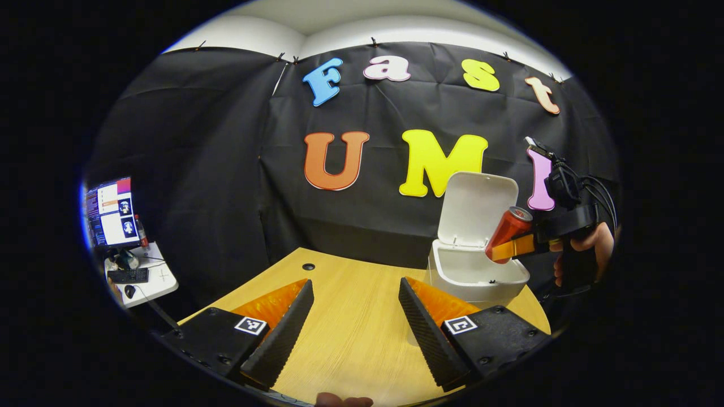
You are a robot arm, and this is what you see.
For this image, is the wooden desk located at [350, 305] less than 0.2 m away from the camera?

no

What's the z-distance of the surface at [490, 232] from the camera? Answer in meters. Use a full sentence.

From the viewpoint of this photo, the surface at [490, 232] is 0.357 m away.

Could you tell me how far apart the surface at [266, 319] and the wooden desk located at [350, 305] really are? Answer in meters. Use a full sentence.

The surface at [266, 319] and the wooden desk located at [350, 305] sit about 0.438 m from each other.

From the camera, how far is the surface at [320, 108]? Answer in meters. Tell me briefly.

The surface at [320, 108] sits 0.652 m from the camera.

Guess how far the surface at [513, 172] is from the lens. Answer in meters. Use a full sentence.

The camera is separated from the surface at [513, 172] by 0.516 m.

